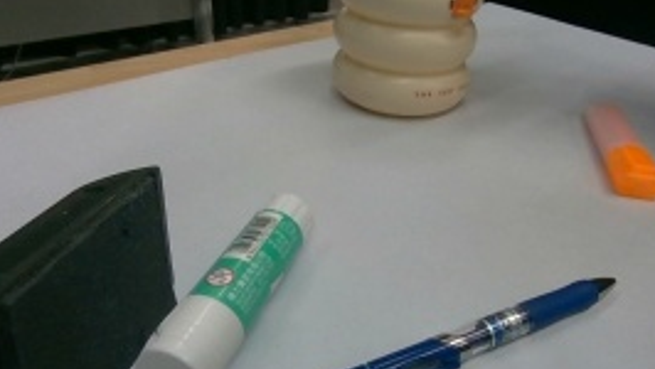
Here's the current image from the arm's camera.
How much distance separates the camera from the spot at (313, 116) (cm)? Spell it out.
thirty-seven centimetres
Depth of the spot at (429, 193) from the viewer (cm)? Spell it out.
twenty-nine centimetres
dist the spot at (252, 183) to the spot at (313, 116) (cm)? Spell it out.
nine centimetres
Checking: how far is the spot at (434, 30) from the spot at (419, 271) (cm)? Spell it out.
seventeen centimetres
